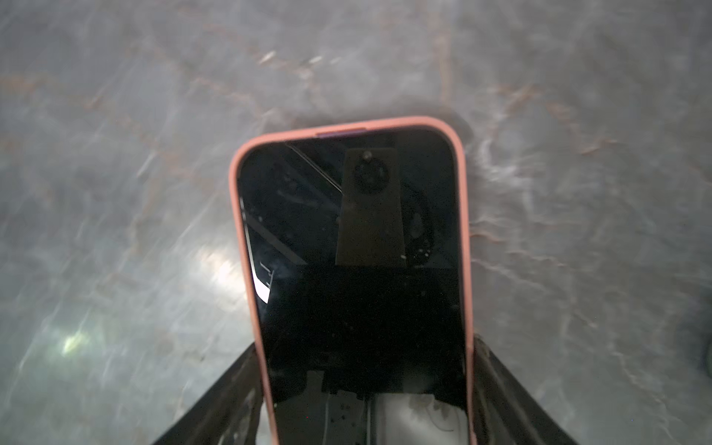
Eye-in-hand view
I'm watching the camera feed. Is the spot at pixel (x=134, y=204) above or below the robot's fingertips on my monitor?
above

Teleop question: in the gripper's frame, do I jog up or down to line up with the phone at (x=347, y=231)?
up

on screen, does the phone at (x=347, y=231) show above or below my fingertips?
above

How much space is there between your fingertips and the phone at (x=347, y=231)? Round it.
5 cm

